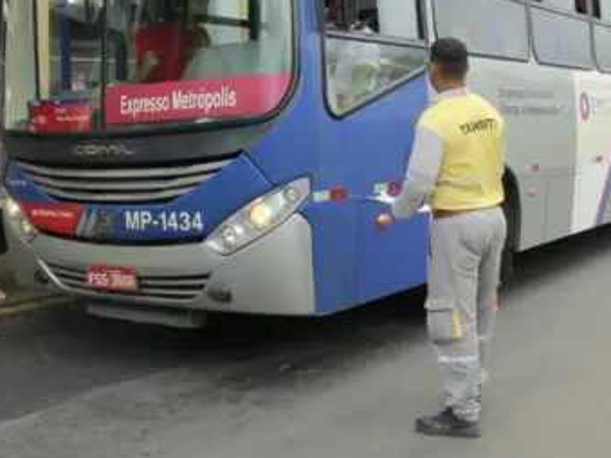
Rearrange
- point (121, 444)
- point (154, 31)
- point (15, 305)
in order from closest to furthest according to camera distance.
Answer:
1. point (121, 444)
2. point (154, 31)
3. point (15, 305)

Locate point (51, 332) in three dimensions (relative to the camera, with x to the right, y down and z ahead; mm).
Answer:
(-1829, 741, 6670)

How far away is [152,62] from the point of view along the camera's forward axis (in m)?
5.26

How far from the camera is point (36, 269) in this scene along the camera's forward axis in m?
5.76

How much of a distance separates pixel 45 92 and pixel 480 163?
3079 mm

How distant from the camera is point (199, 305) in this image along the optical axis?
504 cm

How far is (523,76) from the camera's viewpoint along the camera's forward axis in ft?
23.0

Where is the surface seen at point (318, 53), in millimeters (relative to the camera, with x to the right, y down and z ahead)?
(69, -968, 4859)

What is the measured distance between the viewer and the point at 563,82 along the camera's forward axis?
25.3 feet

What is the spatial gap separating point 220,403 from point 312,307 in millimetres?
725

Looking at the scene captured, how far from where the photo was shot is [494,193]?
4.24 metres

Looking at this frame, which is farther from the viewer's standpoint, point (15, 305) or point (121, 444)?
point (15, 305)

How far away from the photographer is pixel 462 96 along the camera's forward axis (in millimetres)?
4156

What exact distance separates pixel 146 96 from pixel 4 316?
2.80 metres

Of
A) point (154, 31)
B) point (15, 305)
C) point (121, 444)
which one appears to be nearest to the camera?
point (121, 444)

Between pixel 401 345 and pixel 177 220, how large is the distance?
189 centimetres

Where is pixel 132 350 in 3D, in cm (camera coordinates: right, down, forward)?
(-115, 81, 612)

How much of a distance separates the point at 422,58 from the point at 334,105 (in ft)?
3.55

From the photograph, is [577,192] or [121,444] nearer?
[121,444]

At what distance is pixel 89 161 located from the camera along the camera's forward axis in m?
5.32

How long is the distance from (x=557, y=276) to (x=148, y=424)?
15.7 ft

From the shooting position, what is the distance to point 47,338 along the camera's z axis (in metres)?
6.53

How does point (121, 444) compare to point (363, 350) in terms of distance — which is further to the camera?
point (363, 350)
